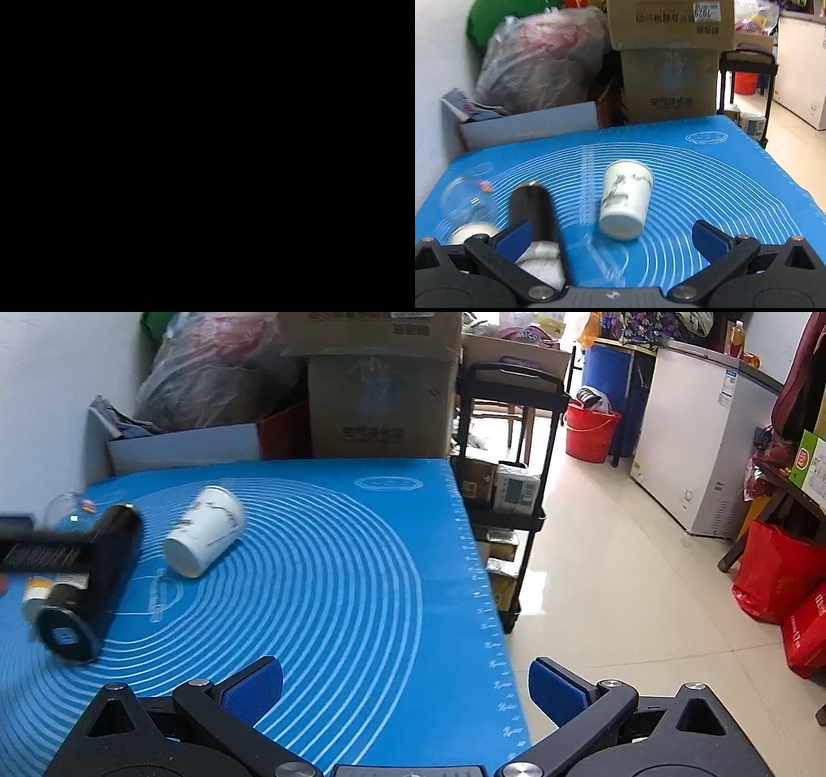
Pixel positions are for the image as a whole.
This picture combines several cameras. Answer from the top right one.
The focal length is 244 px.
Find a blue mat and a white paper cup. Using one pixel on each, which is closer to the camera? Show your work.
Blue mat: pixel (727, 185), depth ≈ 34.7 cm
White paper cup: pixel (625, 200), depth ≈ 27.1 cm
Comparison: 27.1 < 34.7
Answer: white paper cup
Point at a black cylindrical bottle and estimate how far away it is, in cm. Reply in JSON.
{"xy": [536, 215], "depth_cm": 25.2}
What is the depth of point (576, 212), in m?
0.338
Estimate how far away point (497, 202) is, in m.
0.371
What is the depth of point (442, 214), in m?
0.354
